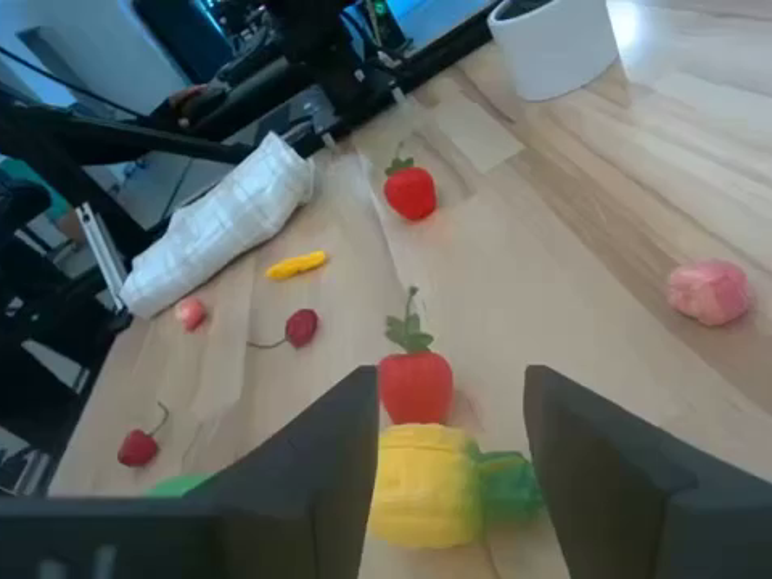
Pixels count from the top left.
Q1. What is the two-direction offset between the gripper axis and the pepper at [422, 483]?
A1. left by 0.5cm / down by 8.1cm

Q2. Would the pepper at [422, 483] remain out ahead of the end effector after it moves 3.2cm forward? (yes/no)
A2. yes

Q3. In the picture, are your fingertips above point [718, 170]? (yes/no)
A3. no

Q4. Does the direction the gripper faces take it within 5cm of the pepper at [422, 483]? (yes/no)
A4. no

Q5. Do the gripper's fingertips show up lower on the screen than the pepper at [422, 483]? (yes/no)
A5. no

